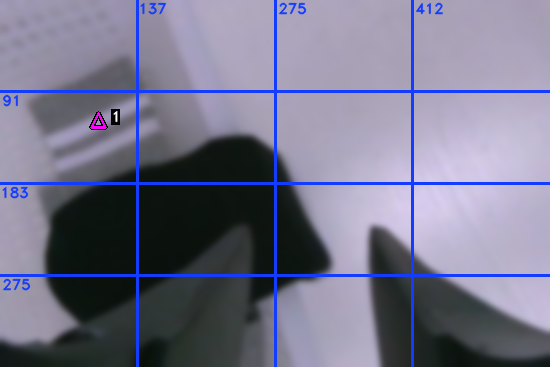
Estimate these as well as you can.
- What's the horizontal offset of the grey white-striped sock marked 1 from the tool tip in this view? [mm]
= 142 left
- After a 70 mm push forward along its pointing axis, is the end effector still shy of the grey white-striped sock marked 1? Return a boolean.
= True
